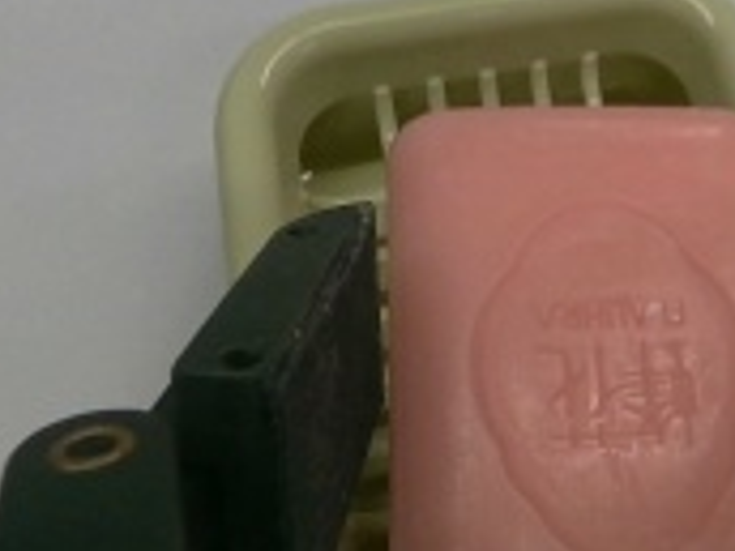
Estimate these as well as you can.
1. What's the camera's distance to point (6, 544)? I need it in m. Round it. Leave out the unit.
0.06
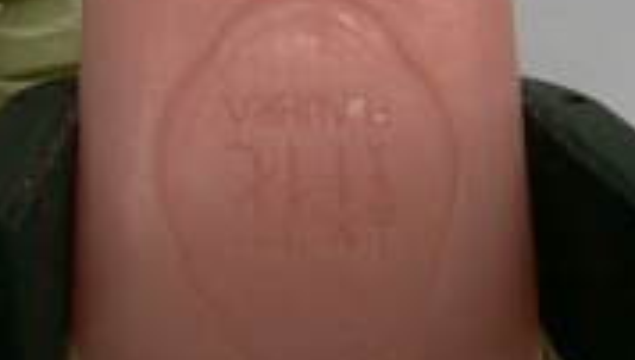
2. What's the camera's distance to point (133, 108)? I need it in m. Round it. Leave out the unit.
0.08
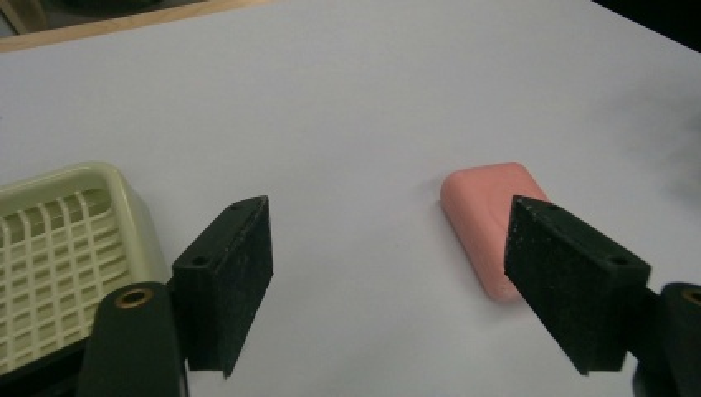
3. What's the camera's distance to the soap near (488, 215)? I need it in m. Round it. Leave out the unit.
0.19
